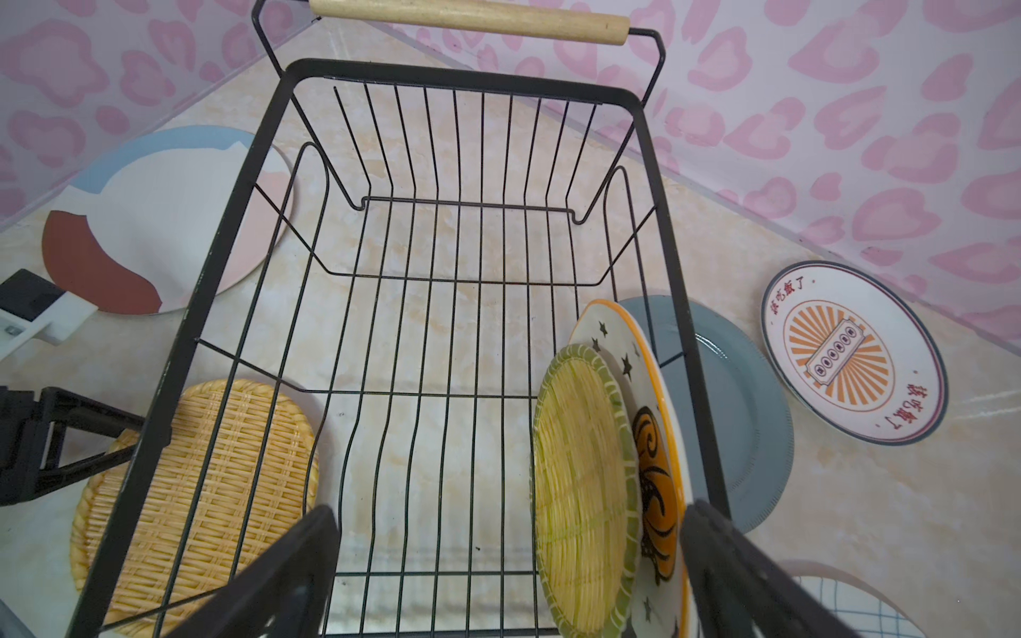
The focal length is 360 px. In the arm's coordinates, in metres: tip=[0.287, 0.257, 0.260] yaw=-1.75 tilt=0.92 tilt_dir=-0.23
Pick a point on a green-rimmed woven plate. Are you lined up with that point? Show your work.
Green-rimmed woven plate: pixel (580, 486)
Spot straight below the gripper: (486, 512)
Gap right in the picture ≈ 0.048 m
Gap up in the picture ≈ 0.013 m
Picture right, in the arm's axes = (cos(yaw), sin(yaw)) = (cos(-1.75), sin(-1.75)) = (-0.178, -0.984)
Picture up, in the arm's axes = (-sin(yaw), cos(yaw)) = (0.984, -0.178)
Move = gap right * picture right + gap up * picture up = 0.048 * (-0.178, -0.984) + 0.013 * (0.984, -0.178) = (0.004, -0.050) m
New position = tip + move = (0.287, 0.257) + (0.004, -0.050) = (0.291, 0.207) m
Length of the move = sqrt(0.004^2 + (-0.050)^2) = 0.050 m
Lined up (within 0.02 m)? 0.050 >= 0.02, so no
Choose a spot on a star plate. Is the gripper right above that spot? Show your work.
Star plate: pixel (646, 397)
Spot straight below the gripper: (486, 512)
Gap right in the picture ≈ 0.063 m
Gap up in the picture ≈ 0.043 m
Picture right, in the arm's axes = (cos(yaw), sin(yaw)) = (cos(-1.75), sin(-1.75)) = (-0.178, -0.984)
Picture up, in the arm's axes = (-sin(yaw), cos(yaw)) = (0.984, -0.178)
Move = gap right * picture right + gap up * picture up = 0.063 * (-0.178, -0.984) + 0.043 * (0.984, -0.178) = (0.031, -0.070) m
New position = tip + move = (0.287, 0.257) + (0.031, -0.070) = (0.318, 0.187) m
Length of the move = sqrt(0.031^2 + (-0.070)^2) = 0.077 m
Lined up (within 0.02 m)? 0.077 >= 0.02, so no
